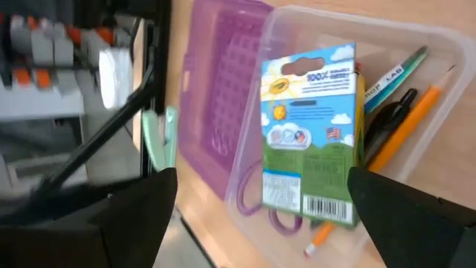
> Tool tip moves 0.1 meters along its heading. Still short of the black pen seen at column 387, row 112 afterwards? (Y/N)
N
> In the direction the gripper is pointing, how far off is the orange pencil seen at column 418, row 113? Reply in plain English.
0.045 meters ahead.
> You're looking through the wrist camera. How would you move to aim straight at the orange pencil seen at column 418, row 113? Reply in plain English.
It needs 0.099 meters right and 0.017 meters up.
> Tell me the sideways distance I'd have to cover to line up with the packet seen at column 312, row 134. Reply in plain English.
Roughly 0.039 meters right for the packet seen at column 312, row 134.
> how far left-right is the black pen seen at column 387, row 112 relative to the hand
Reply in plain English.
0.087 meters right, approximately.
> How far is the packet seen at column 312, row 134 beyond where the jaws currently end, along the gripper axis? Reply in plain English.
Looks like 0.055 meters.
